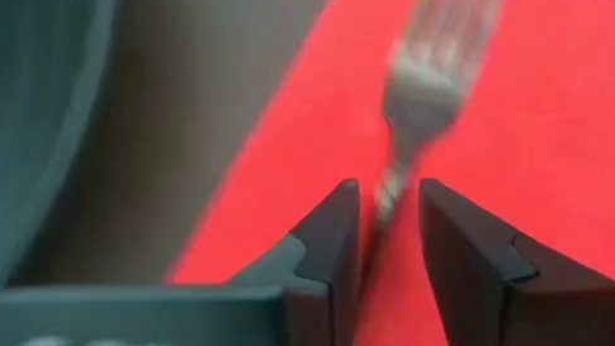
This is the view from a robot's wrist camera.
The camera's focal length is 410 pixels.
Prompt: if the hand moves 0.9 inches straight ahead, does it still fall short of the fork
Write 1 for yes and 0 for no.
Response: 0

Prompt: Is the red napkin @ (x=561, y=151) to the gripper's left or to its right?
Response: right

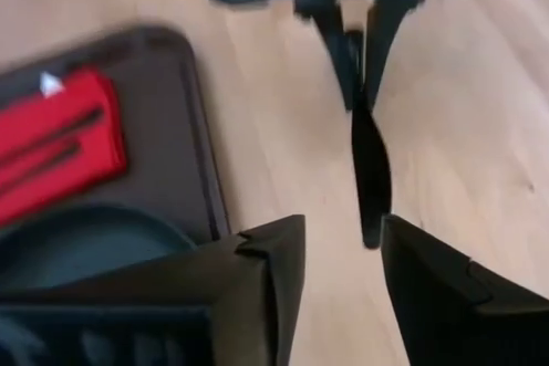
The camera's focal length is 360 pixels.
Prompt: Is the red napkin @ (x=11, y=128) to the gripper's left or to its right?
Response: left

